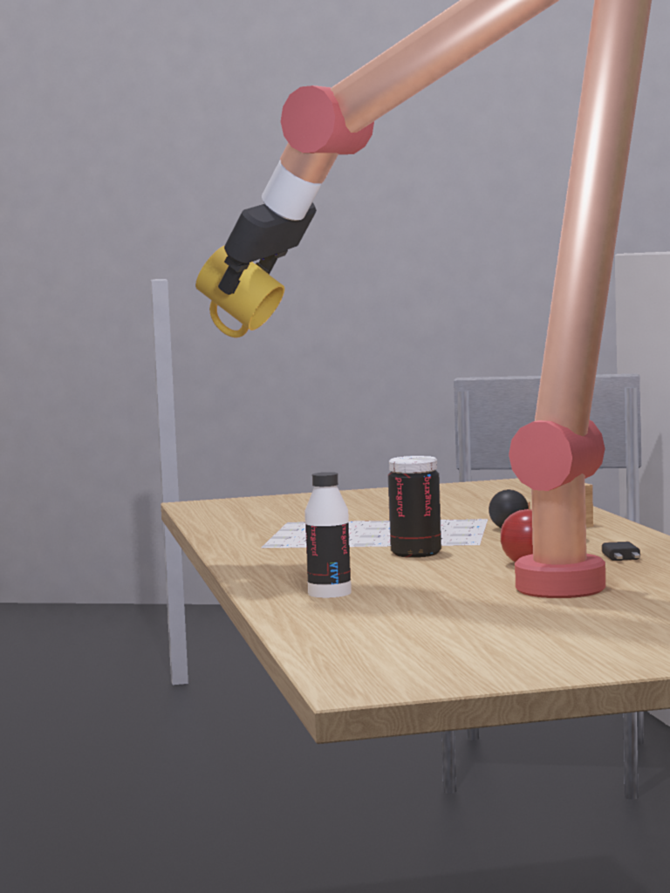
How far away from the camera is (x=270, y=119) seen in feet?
17.118

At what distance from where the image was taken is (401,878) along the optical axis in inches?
117.82

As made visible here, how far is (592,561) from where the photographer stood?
72.90 inches

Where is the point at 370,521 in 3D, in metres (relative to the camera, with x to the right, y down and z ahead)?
(0.052, 0.111, 2.401)

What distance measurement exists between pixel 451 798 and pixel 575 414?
5.848 ft

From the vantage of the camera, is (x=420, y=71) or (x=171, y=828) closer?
(x=420, y=71)

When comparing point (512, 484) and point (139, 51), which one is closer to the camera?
point (512, 484)

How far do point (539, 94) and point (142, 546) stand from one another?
1.964 m

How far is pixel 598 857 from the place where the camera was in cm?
305.7

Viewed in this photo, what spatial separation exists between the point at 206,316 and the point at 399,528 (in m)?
3.322

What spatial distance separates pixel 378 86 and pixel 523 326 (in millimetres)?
3284

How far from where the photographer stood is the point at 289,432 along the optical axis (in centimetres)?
532.9

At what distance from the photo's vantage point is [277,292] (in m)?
2.092

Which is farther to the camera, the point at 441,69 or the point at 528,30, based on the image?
the point at 528,30

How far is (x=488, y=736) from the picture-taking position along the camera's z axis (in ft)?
12.626

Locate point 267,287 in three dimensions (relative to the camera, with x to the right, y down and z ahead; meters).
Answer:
(-0.085, -0.199, 2.043)

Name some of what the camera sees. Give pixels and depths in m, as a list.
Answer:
- mug [246, 298]: 2.040 m
- jar [414, 507]: 2.091 m

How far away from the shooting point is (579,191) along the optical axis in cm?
177.0
